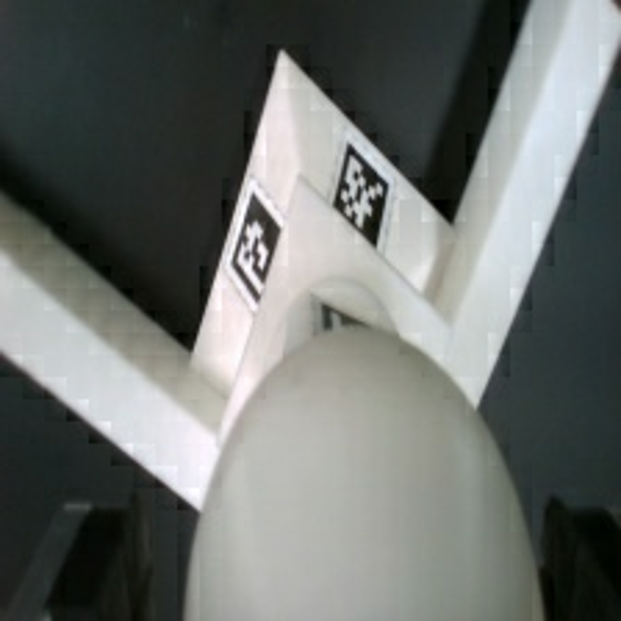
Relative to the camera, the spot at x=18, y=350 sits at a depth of 16.0 centimetres.
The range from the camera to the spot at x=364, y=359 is 7.4 centimetres.
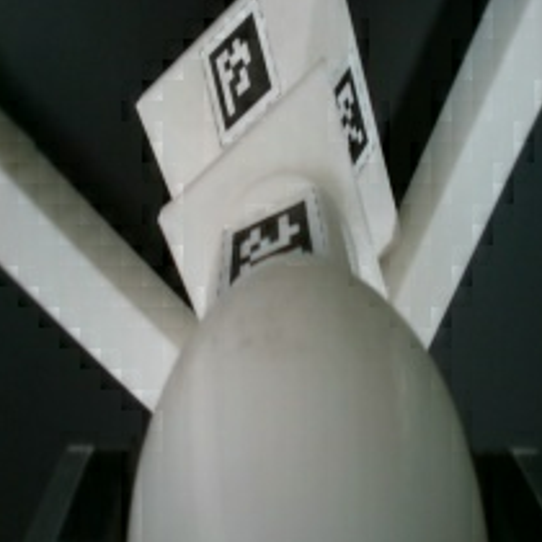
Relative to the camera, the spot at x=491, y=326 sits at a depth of 21.3 centimetres.
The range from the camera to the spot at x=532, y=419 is 22.4 centimetres.
